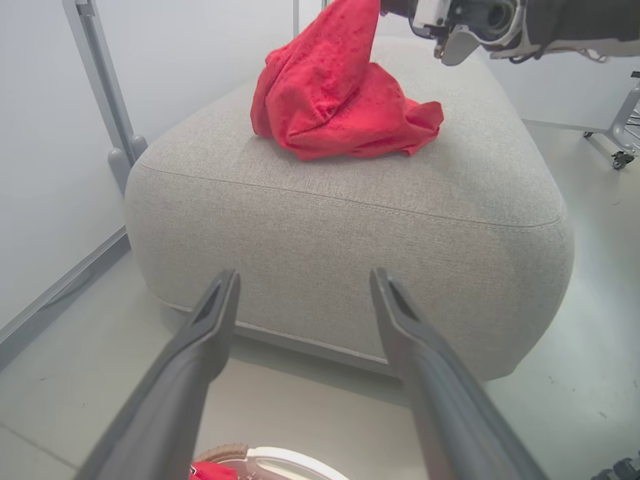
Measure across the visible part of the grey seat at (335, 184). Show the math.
True size ≈ 50.6 cm
Endpoints: (160, 137), (574, 249)
Apparent size = √((574 - 160)² + (249 - 137)²) = 429 px
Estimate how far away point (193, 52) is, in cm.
83.3
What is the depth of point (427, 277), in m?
0.332
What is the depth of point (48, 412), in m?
0.489
